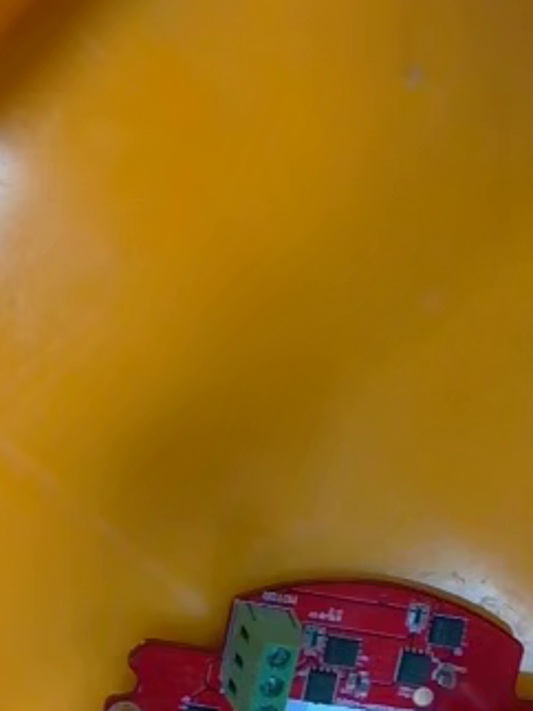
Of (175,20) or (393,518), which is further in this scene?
(393,518)

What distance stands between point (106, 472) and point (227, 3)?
0.078 metres

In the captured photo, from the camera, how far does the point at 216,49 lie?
0.129 meters

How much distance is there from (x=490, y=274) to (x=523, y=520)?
0.046m

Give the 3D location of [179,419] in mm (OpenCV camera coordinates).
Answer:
(-15, 11, 146)

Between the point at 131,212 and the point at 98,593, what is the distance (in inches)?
2.70

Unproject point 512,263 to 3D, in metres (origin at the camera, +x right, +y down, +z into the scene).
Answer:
(0.039, -0.015, 0.146)

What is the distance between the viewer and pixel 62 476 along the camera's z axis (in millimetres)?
146

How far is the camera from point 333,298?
143 mm

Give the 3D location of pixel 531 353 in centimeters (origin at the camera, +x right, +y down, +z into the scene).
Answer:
(4.4, 0.0, 15.1)

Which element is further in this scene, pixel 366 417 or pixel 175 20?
pixel 366 417

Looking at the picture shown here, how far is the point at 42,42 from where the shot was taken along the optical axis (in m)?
0.125

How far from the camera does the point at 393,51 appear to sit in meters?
0.133

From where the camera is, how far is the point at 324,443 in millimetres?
150

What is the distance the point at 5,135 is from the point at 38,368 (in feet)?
0.124

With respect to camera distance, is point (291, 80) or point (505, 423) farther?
point (505, 423)

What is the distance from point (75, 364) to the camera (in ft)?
0.460

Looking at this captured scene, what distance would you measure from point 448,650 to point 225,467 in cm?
5.3

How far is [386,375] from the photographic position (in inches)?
5.84

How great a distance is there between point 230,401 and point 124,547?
3.3 centimetres

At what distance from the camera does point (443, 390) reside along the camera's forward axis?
151 millimetres
